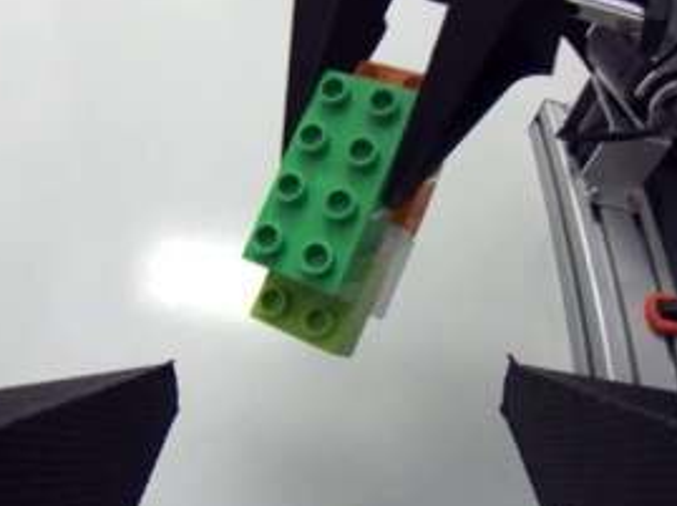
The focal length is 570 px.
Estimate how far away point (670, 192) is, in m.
1.573
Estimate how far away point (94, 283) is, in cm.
33.1
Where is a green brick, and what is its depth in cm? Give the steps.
Pixel: (320, 222)
Endpoints: (297, 284), (377, 83)
Apparent size = sqrt((377 - 297)^2 + (284 - 83)^2) = 216 px
True size ≈ 6.1 cm
Depth = focal length * true size / apparent size = 570 * 6.1 / 216 = 16.1 cm
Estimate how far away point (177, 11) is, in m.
0.519
